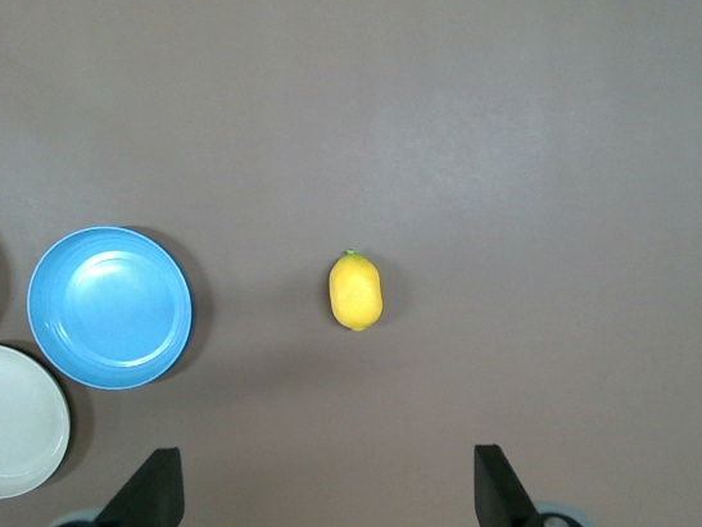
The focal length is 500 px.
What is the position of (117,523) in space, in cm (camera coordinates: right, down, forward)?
(-5.4, 6.0, 11.3)

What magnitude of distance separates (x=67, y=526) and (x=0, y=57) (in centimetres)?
69.7

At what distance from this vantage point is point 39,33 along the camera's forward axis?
0.608 m

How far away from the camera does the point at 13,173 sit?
0.625 m

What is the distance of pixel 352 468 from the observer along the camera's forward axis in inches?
25.12

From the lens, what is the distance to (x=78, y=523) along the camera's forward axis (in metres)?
0.109

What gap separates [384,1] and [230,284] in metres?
0.385

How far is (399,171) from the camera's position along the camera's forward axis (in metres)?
0.600

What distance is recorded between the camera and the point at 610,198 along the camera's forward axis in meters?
0.589

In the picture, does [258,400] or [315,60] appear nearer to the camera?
[315,60]

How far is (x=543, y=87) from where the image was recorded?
58.2 centimetres

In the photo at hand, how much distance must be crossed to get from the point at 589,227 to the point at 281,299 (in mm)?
387

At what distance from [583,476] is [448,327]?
26.3 cm

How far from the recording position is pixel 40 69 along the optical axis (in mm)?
612

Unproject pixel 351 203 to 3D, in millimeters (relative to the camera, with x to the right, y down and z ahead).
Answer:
(0, -73, 607)

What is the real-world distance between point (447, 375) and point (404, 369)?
0.054 meters

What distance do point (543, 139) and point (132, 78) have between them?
49.9 cm

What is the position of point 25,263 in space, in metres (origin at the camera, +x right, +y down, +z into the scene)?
(-0.414, 0.000, 0.635)

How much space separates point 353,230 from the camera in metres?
0.610
